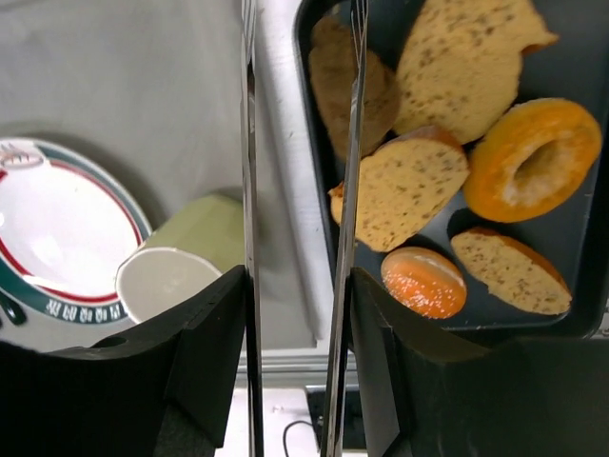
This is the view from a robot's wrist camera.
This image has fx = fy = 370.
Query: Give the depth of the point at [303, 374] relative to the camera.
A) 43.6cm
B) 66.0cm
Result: A
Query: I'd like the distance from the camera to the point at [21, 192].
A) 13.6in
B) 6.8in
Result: A
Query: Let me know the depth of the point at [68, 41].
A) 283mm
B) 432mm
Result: A
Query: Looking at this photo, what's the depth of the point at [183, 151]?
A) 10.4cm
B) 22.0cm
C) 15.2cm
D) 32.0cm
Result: D
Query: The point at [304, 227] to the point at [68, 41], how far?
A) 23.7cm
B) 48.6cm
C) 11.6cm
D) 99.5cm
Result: A
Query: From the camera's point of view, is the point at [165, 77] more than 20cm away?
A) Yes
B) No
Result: A
